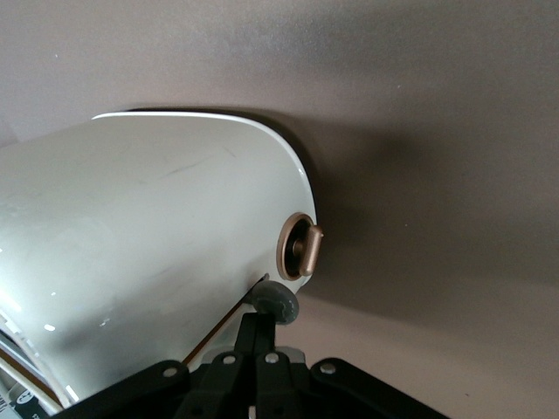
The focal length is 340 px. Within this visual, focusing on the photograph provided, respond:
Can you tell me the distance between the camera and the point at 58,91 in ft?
1.07

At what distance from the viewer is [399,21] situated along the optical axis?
6.11 inches

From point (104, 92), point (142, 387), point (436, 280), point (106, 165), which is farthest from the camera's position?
point (104, 92)

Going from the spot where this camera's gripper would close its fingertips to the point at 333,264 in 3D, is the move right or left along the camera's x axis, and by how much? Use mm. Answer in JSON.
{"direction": "right", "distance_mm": 46}

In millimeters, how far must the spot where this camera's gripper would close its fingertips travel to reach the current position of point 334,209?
97

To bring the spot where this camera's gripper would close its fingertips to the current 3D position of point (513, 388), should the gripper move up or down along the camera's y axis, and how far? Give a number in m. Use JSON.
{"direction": "down", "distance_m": 0.062}

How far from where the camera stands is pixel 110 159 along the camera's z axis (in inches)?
6.22

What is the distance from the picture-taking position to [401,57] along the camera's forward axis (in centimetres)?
16.2

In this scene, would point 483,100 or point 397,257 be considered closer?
point 483,100

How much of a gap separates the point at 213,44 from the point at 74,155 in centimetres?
11.0

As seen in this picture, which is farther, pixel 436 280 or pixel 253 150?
pixel 436 280

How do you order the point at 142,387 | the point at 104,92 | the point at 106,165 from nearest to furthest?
the point at 142,387 < the point at 106,165 < the point at 104,92

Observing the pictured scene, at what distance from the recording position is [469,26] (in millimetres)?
143

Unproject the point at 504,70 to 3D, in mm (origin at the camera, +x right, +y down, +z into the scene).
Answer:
(95, -60, 144)

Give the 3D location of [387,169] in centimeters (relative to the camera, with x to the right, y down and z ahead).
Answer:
(5.9, -2.3, 19.2)

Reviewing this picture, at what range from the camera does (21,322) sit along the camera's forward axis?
104 mm

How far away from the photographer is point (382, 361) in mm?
268

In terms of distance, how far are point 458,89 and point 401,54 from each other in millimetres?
32

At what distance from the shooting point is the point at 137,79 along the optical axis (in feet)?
0.86

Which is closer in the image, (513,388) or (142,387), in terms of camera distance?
(142,387)

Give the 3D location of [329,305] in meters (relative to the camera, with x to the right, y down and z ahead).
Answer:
(0.037, 0.077, 0.270)

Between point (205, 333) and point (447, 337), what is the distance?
169 mm

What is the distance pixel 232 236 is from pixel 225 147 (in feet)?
0.17

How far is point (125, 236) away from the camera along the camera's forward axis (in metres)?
0.12

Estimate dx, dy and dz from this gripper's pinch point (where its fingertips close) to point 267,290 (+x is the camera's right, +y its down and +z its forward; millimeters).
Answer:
(2, -16, 2)

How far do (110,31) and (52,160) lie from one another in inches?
5.95

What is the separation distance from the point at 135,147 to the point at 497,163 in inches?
7.04
